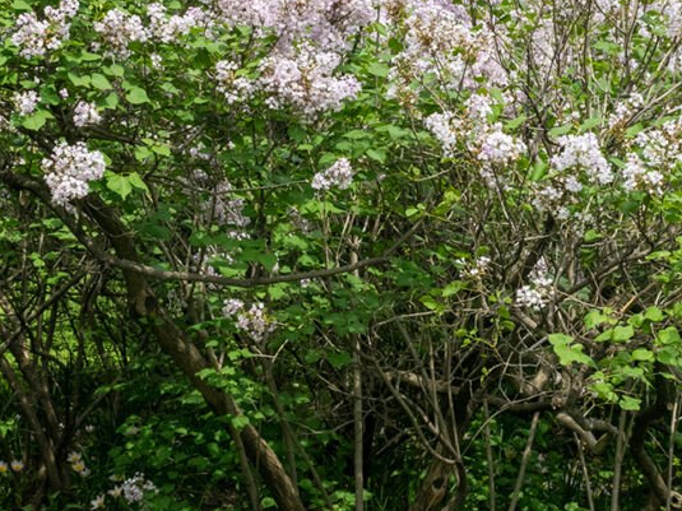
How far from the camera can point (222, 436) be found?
23.2 ft

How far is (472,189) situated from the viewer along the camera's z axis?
474cm

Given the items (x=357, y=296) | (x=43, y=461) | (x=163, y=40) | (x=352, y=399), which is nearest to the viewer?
(x=163, y=40)

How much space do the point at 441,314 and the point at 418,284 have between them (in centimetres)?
13

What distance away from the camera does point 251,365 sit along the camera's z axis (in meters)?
6.26

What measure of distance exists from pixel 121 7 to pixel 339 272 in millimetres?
1125

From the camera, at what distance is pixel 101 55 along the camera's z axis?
408 centimetres

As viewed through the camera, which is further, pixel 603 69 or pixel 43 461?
pixel 43 461

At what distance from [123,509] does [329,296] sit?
10.0ft

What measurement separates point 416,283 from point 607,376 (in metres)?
0.76

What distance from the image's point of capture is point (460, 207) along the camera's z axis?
4821 millimetres

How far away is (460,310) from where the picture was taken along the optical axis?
488 centimetres

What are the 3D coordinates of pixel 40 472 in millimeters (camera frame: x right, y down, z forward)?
(-1706, 1231, 7685)

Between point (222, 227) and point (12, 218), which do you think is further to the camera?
point (12, 218)

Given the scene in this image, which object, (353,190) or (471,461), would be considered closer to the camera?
(353,190)

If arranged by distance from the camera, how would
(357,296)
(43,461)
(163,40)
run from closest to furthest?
(163,40) → (357,296) → (43,461)

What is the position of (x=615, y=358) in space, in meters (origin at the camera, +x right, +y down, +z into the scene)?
(0.93, 0.35, 4.45)

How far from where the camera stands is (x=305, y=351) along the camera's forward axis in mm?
5908

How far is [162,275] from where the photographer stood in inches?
180

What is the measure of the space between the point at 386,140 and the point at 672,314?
1.13m

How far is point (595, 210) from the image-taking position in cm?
465

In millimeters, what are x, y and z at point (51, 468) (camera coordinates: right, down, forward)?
(-1602, 1182, 7502)

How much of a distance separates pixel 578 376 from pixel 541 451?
232 cm
